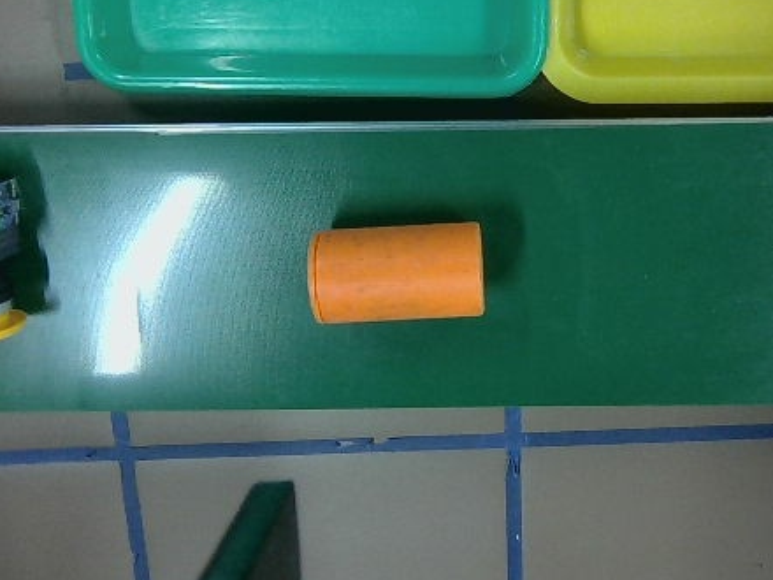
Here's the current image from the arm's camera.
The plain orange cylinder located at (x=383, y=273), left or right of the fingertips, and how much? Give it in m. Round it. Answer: 0.06 m to the left
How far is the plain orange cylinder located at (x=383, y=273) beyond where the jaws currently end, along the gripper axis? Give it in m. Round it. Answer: 0.23 m
